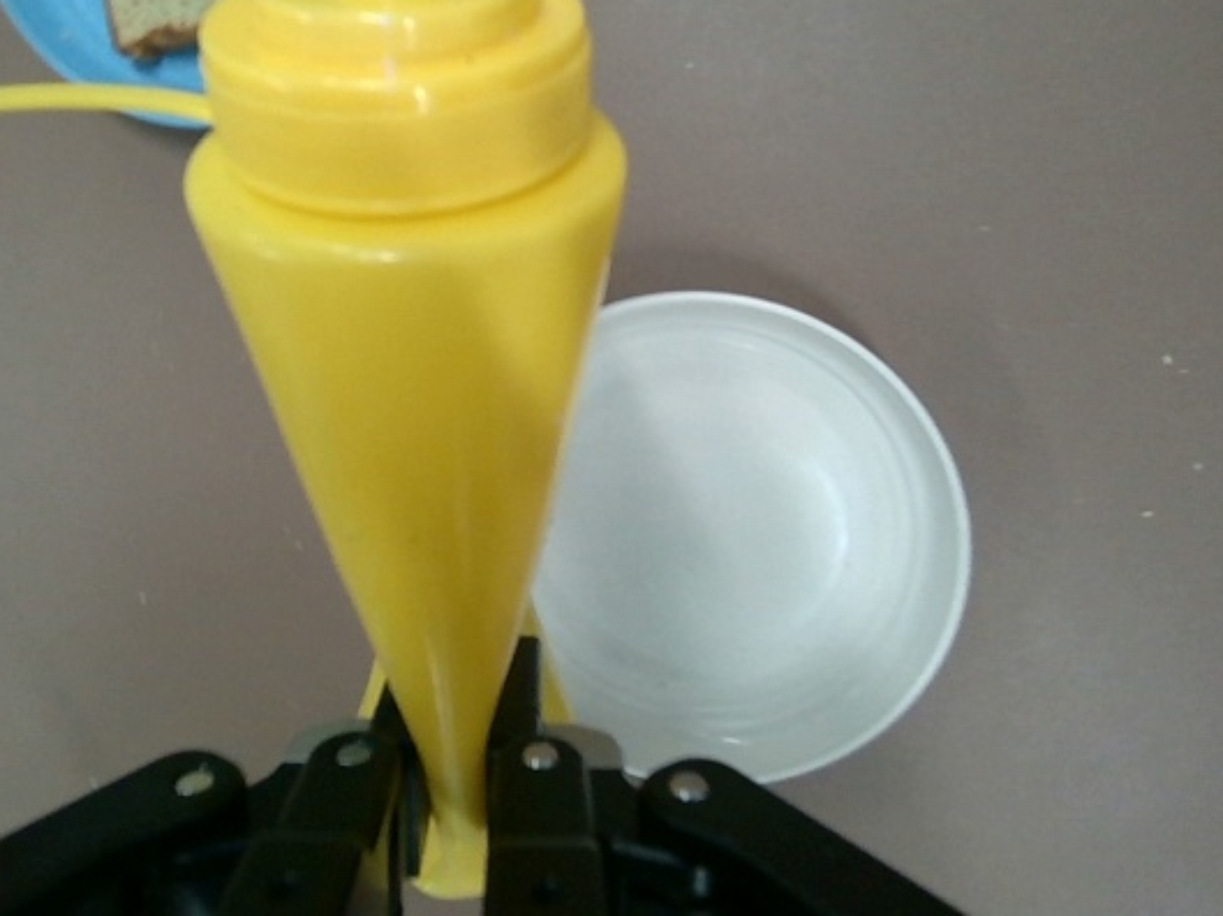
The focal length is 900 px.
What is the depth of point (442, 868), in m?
0.14
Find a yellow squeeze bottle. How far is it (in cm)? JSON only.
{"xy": [405, 176], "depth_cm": 7.6}
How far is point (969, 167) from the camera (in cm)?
32.3
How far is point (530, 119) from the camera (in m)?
0.08
